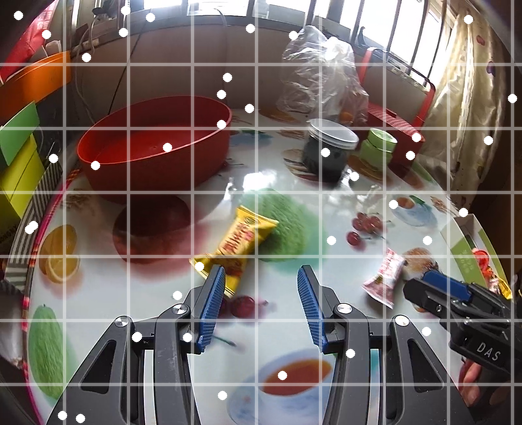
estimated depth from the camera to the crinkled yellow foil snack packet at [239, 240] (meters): 0.155
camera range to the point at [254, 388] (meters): 0.101
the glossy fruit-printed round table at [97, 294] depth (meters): 0.120
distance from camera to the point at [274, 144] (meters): 0.300
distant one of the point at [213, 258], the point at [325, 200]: point at [325, 200]
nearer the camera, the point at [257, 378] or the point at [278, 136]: point at [257, 378]
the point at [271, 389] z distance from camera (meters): 0.102
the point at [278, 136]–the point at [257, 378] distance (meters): 0.333
